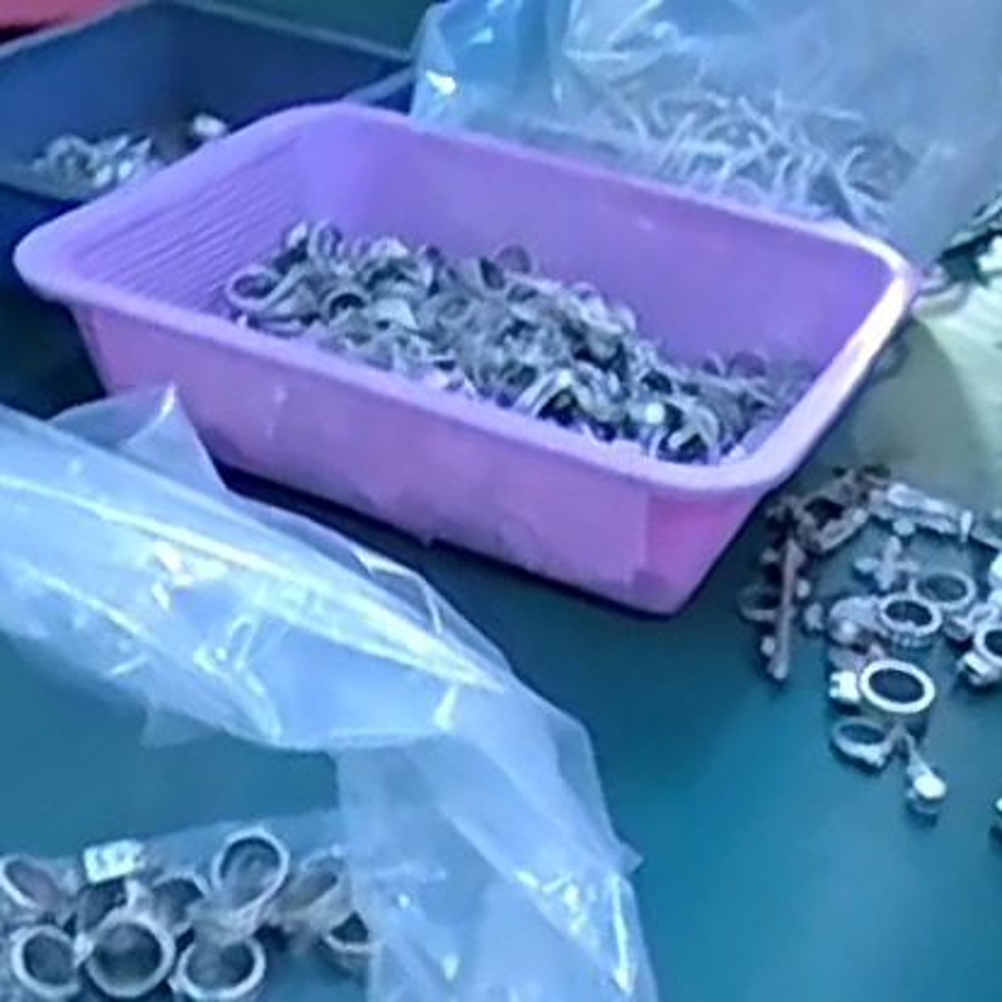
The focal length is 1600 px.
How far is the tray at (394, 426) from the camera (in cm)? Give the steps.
Edges: (47, 222), (793, 472)
True span ≈ 31.1 cm
Apparent span = sqrt((793 - 47)^2 + (472 - 222)^2) = 787 px
Distance from the camera = focal length * true span / apparent span = 1600 * 31.1 / 787 = 63.2 cm
